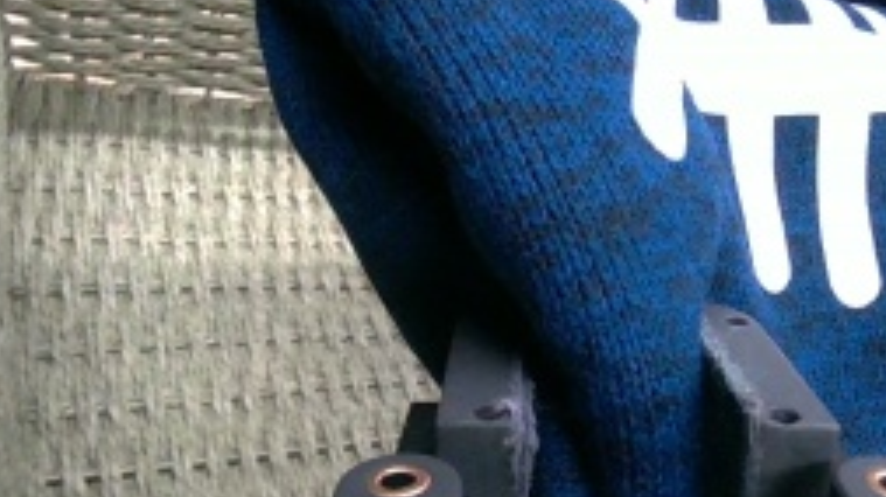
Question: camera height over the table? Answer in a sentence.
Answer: It's 0.26 m up.

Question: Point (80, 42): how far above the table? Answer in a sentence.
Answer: Its height is 0.03 m.

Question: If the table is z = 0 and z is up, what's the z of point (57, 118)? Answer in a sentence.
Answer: Its height is 0.00 m.

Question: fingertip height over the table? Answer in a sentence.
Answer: The drop is 0.18 m.

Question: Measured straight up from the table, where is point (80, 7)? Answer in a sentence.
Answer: Its height is 0.04 m.

